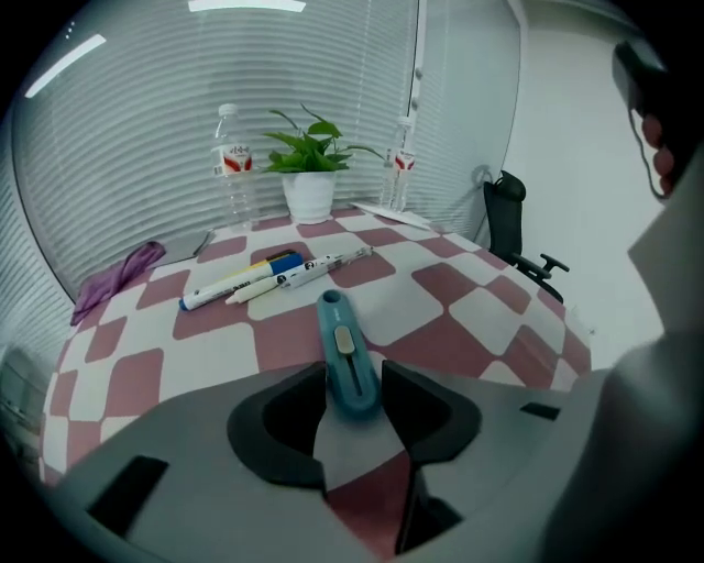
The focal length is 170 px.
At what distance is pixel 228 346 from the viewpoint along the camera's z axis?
4.48 inches

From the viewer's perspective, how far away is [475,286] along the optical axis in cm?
19.7

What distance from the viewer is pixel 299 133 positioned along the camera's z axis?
0.970ft

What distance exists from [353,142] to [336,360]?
50.7 cm

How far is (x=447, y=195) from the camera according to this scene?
718 mm

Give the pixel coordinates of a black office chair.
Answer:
(513,225)

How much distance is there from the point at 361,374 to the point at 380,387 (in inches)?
0.68

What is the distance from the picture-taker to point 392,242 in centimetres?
27.5

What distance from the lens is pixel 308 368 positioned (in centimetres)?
8.3

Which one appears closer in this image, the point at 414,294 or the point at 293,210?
the point at 414,294

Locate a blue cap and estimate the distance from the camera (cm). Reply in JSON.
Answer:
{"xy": [287, 262], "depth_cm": 19.0}

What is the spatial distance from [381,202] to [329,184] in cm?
19.0

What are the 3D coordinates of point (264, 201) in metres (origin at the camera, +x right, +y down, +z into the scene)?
(-0.209, -0.187, 0.345)

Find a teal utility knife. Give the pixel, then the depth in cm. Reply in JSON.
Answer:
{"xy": [343, 345], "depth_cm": 11.1}

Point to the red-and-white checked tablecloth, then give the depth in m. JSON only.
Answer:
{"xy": [463, 320], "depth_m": 0.152}

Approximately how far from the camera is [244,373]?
10.0cm

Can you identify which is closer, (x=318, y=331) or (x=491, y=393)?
(x=491, y=393)

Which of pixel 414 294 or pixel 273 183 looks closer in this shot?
pixel 414 294

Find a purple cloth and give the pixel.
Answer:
(116, 279)

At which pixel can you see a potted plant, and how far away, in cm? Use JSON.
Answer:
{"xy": [308, 177], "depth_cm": 24.5}

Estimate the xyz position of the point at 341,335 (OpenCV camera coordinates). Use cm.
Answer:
(-0.8, 4.1, 11.7)

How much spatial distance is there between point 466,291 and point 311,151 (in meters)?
0.315

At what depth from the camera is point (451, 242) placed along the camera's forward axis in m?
0.302
